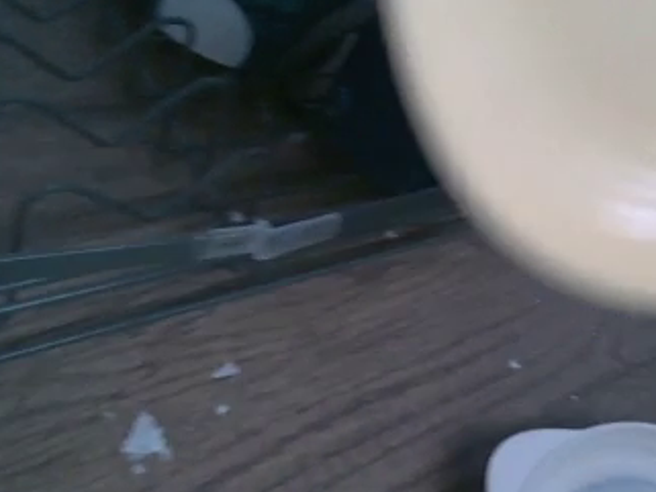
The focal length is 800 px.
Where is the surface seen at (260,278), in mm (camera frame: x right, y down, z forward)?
(-28, 14, 344)

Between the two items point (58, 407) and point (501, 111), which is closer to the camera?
point (501, 111)

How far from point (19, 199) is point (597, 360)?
27.7 cm

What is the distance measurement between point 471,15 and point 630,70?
4.2cm

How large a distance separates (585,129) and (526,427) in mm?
217

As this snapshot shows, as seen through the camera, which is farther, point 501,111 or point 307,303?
point 307,303

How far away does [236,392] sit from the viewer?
0.31m

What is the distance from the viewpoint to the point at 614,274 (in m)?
0.18

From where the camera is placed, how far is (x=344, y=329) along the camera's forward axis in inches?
13.61

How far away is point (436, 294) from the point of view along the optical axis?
37.8 cm

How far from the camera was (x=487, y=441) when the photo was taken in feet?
1.12

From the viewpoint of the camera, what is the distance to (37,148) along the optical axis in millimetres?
338

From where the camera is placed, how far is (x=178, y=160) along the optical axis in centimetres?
36.3

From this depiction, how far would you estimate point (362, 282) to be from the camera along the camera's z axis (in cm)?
36.5

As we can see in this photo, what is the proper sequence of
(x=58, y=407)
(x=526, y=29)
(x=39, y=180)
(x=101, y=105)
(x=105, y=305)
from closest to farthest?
1. (x=526, y=29)
2. (x=58, y=407)
3. (x=105, y=305)
4. (x=39, y=180)
5. (x=101, y=105)

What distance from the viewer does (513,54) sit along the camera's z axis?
15.6 cm

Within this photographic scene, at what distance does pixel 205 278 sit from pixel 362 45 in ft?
0.39

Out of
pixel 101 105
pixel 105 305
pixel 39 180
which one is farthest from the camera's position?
pixel 101 105

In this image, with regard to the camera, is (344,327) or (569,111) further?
(344,327)

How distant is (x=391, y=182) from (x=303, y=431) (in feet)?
0.42

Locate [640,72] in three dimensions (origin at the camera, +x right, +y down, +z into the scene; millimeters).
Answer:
(66, -37, 168)

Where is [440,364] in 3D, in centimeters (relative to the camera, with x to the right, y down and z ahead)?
(5.1, 5.3, 35.5)

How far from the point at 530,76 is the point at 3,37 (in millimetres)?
270
